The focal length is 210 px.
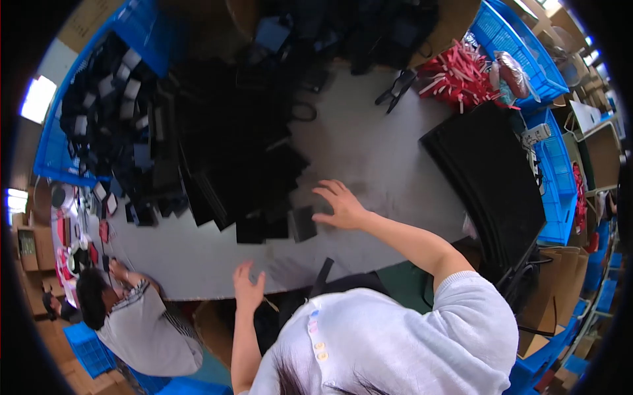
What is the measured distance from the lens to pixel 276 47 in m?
0.48

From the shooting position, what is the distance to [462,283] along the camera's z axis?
0.22m

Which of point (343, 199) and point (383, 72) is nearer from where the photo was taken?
point (343, 199)

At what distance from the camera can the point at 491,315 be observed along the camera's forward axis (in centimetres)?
13.5

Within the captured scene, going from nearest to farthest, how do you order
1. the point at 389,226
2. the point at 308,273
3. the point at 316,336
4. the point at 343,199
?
the point at 316,336
the point at 389,226
the point at 343,199
the point at 308,273

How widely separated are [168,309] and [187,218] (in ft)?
1.95

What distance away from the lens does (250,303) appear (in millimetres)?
396

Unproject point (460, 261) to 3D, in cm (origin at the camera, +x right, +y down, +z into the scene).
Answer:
(26.2, 11.6, 32.0)

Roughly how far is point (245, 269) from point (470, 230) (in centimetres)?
72.0

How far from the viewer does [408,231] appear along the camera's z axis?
400 millimetres

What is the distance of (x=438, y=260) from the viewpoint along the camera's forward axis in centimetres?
33.5

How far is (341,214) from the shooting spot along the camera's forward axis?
45.5 cm

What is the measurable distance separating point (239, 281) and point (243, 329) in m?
0.12

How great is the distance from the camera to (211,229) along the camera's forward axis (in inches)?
23.48

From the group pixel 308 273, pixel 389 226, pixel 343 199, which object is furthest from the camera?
pixel 308 273

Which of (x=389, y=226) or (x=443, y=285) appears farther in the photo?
(x=389, y=226)

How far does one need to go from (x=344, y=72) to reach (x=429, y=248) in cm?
63.8

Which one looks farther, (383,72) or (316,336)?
(383,72)

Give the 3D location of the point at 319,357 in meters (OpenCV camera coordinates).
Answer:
(-0.007, 0.194, 0.200)

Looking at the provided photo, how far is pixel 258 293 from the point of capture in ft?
1.37

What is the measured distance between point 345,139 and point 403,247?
1.305ft

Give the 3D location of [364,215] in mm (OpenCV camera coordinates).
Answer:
(85, 32, 442)

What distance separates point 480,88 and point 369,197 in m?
0.62
